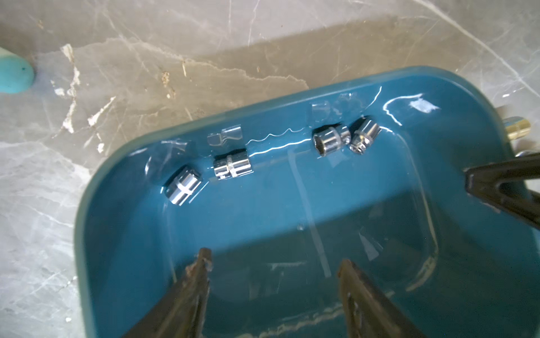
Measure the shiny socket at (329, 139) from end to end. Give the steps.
Real span ≈ 3.1 cm
Edge pixels: (315, 147), (349, 130)
Span in the image = √((349 - 315)² + (147 - 130)²) = 38 px
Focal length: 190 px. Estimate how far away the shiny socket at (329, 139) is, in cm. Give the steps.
Distance from the camera = focal length · real span / span in the image = 190 · 3.1 / 38 = 15.5 cm
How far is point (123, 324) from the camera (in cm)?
12.1
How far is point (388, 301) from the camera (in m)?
0.067
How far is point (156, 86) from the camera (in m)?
0.147
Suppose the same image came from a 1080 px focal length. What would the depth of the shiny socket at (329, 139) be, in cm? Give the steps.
Distance from the camera = focal length · real span / span in the image = 1080 · 3.1 / 38 = 88.1 cm
